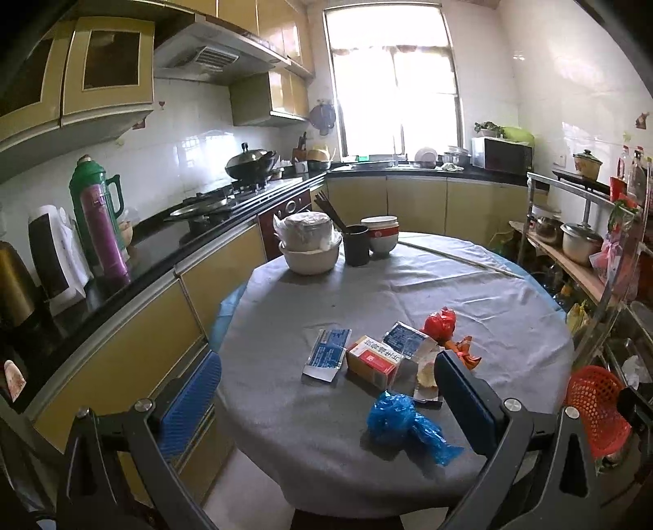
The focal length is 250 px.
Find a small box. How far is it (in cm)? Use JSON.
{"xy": [372, 359], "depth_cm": 36.0}
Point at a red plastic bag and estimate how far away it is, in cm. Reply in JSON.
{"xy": [440, 324], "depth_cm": 40.6}
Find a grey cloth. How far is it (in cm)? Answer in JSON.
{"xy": [300, 427], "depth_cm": 31.1}
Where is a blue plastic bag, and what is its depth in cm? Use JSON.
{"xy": [393, 416], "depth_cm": 25.4}
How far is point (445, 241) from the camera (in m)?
0.825
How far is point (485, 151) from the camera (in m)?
1.388
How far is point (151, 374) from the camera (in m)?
0.467
